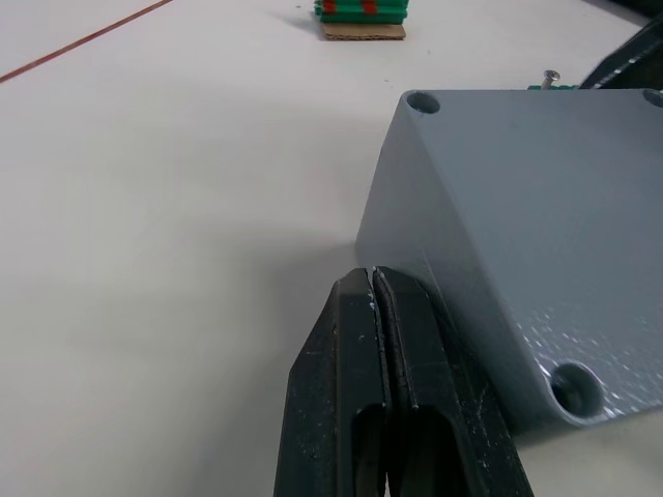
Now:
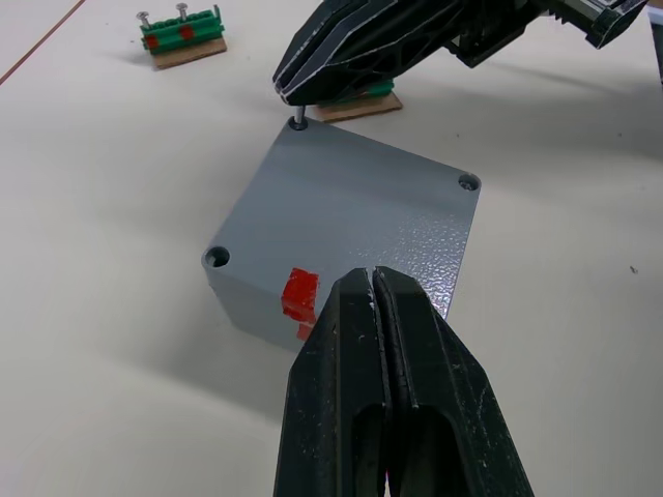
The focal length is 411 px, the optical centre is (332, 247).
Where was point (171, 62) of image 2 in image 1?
[341, 35]
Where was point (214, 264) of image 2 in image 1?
moved
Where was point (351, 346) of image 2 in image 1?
on the gripper
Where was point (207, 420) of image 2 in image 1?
out of view
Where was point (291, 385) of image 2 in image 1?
on the gripper
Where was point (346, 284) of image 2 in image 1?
on the gripper
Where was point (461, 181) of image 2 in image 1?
moved
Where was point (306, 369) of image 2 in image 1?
on the gripper
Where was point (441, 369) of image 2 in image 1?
on the gripper
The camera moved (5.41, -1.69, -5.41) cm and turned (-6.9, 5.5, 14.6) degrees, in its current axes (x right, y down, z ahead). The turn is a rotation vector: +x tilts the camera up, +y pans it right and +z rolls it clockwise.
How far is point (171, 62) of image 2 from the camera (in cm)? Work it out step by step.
In image 1: (341, 35)
Lens distortion: small
Corrected for the turn = (341, 35) rotated by (6.9, -5.5, -14.6) degrees = (236, -24)
Disparity in y = -24 − 62 = -86 px
Pixels from centre = -24 − 247 = -271 px
Depth = (focal length × move down − pixels from centre × move ahead) ÷ disparity = (411 × (-1.69) − (-271) × (-5.41)) ÷ (-86) = (-694.59 − 1466.11) ÷ (-86) = -2160.7 ÷ (-86) = 25.1 cm
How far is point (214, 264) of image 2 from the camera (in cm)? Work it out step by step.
In image 1: it moved, so can't triangulate
Estimated depth ≈ 12.8 cm
